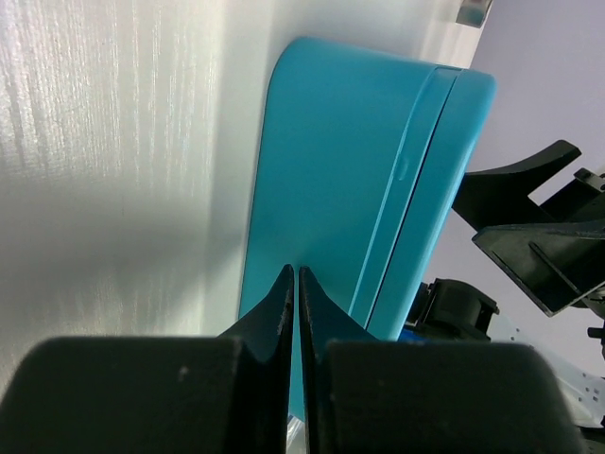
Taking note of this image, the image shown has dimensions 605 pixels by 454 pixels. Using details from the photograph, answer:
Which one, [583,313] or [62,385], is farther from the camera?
[583,313]

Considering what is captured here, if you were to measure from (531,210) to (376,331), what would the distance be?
23.0 cm

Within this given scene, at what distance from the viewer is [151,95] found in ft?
0.30

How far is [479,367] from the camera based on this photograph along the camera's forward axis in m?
0.03

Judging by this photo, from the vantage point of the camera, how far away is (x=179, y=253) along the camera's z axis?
0.12 metres

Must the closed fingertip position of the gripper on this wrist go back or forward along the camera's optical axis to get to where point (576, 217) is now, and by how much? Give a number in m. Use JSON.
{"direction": "forward", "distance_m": 0.123}

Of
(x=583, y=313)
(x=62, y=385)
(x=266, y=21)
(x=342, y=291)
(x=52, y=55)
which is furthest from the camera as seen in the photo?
(x=583, y=313)

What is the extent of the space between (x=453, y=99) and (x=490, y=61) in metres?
0.66

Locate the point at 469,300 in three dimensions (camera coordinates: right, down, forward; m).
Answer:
(0.218, 0.093, 0.485)

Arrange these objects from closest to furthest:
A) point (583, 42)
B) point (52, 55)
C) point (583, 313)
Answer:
point (52, 55), point (583, 42), point (583, 313)

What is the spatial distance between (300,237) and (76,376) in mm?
117

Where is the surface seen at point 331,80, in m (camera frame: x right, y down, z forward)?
(0.010, -0.051, 0.127)

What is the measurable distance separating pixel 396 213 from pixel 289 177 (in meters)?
0.04

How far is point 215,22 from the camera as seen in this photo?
0.10 m

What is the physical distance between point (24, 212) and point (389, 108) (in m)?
0.10

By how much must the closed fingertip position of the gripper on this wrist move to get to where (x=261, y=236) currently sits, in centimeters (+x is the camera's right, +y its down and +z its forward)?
(-1.4, -1.5, 0.6)

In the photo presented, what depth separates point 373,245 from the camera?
13.4cm

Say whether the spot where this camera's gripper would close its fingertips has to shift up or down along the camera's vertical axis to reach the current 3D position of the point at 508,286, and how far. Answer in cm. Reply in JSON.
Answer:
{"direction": "down", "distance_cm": 10.3}

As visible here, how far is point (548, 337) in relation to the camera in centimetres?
77.7

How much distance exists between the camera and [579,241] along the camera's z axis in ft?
0.76

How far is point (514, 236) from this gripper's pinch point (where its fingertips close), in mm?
159

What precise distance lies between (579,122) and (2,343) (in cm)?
78.8

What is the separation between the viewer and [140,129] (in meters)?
0.09

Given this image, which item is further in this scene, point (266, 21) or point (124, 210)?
point (266, 21)

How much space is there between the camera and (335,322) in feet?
0.29

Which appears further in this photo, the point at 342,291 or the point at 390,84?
the point at 342,291

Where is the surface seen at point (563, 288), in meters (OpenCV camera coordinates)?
(0.172, 0.039, 0.243)
